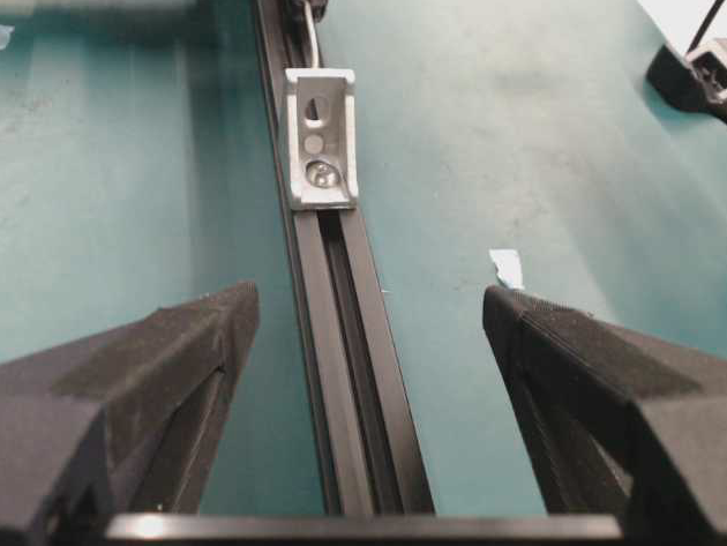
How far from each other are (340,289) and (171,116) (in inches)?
4.88

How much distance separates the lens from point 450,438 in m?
0.20

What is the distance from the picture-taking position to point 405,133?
290 millimetres

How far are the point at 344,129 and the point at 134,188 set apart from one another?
0.272 ft

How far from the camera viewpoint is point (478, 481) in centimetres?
19.6

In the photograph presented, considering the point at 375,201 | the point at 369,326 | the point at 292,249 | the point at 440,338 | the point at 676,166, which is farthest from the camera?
the point at 676,166

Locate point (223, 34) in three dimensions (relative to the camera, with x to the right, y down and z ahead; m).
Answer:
(-0.060, -0.102, 0.312)

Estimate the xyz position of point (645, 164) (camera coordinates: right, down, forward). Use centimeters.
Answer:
(11.6, -4.5, 30.4)

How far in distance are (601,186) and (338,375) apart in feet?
0.55

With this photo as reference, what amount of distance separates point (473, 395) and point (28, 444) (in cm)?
14.5

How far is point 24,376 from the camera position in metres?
0.11

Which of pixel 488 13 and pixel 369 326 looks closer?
pixel 369 326

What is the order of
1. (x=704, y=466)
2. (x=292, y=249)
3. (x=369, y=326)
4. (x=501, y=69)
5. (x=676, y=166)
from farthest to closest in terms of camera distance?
(x=501, y=69) → (x=676, y=166) → (x=292, y=249) → (x=369, y=326) → (x=704, y=466)

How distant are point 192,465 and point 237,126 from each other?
6.68 inches

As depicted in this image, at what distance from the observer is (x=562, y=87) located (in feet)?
1.09

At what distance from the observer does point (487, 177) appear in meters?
0.28

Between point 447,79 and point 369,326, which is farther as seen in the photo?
point 447,79

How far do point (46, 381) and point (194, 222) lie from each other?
0.14 metres

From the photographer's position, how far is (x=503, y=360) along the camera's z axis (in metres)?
0.15

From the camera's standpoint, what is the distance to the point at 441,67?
1.068ft

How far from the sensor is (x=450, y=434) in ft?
0.67

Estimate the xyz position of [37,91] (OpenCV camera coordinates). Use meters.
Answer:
(-0.120, -0.067, 0.267)

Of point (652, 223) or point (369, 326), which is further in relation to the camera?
point (652, 223)
